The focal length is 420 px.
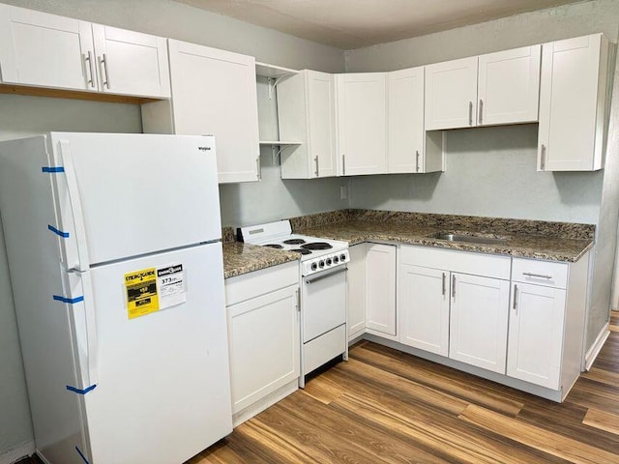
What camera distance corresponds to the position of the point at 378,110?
11.2 ft

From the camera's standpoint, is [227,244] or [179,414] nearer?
[179,414]

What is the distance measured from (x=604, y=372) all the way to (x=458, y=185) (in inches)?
67.2

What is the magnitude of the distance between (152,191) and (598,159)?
105 inches

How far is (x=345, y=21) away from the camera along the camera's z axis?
3119 mm

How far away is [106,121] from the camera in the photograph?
237cm

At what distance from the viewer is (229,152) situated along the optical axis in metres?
2.64

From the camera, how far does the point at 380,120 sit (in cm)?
344

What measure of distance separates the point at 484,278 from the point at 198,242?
6.13ft

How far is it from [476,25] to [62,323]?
339 cm

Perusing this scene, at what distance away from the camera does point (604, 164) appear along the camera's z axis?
2.77m

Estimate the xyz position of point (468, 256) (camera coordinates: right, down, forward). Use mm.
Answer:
(1078, 167, 2826)

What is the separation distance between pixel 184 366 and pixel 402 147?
2341 millimetres

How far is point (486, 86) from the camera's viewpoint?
2902 millimetres

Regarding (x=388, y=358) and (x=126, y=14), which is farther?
(x=388, y=358)

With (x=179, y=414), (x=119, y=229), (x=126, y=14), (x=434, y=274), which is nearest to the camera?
(x=119, y=229)

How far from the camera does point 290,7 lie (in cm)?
277

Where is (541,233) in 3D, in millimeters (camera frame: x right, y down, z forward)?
(1713, 11, 3084)

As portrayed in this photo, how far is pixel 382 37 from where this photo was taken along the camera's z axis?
11.7ft

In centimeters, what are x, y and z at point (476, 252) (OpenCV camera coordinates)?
(111, 14, 278)

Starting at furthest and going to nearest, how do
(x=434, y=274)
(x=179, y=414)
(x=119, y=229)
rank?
(x=434, y=274) → (x=179, y=414) → (x=119, y=229)

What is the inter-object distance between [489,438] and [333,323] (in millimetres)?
1195

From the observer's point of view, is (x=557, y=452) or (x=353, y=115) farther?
(x=353, y=115)
